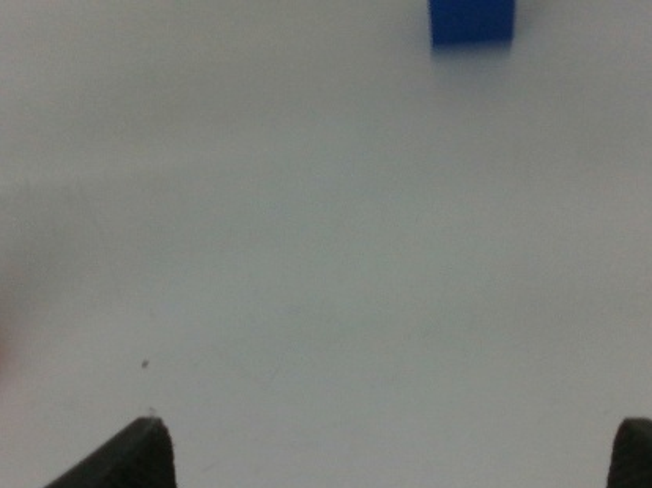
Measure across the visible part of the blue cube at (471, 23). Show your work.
Physical size ≈ 5.0 cm
Edge pixels: (430, 23), (512, 23)
Size in pixels = 512 - 430 = 82 px
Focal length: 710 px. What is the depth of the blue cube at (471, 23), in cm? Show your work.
Distance = focal length × physical size / size in pixels = 710 × 5.0 / 82 = 43.3 cm
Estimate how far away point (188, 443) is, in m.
0.374
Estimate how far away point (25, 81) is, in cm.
50.3
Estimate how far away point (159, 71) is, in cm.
48.8
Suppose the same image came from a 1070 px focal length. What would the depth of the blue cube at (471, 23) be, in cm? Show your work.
Distance = focal length × physical size / size in pixels = 1070 × 5.0 / 82 = 65.2 cm
